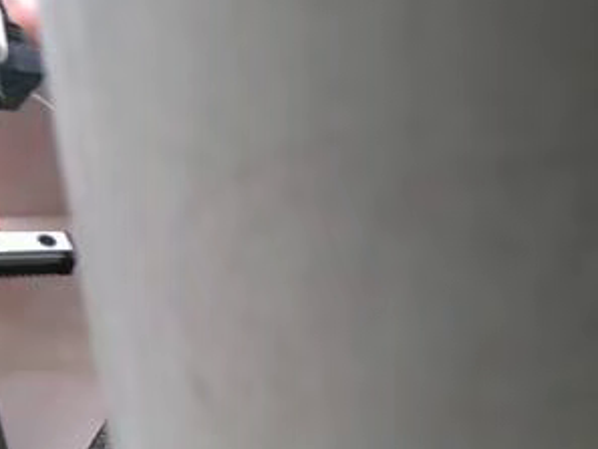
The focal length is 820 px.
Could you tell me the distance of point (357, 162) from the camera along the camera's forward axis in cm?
4.4

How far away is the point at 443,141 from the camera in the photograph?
0.043 meters

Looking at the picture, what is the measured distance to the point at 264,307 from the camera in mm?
49

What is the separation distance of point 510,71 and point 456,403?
0.77 inches

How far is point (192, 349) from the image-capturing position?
5.2cm

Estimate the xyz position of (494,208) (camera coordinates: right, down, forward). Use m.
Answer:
(0.011, -0.001, 0.044)

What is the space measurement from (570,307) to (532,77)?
13mm

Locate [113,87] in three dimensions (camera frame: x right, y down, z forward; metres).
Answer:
(-0.011, -0.008, 0.050)

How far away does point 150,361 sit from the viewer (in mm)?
55

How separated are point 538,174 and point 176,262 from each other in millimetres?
22

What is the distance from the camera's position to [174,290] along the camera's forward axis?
2.03 inches

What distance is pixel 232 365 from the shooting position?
0.167 ft

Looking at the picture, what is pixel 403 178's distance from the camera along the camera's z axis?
44 millimetres

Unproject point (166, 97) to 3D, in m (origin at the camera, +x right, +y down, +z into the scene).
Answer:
(-0.008, -0.007, 0.047)

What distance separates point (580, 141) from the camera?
0.139ft
